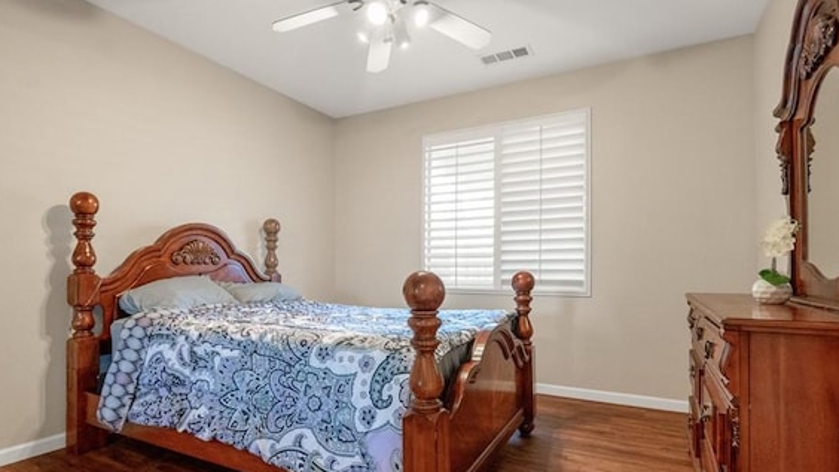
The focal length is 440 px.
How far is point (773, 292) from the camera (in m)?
1.665
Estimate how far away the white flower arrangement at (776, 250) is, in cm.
179.8
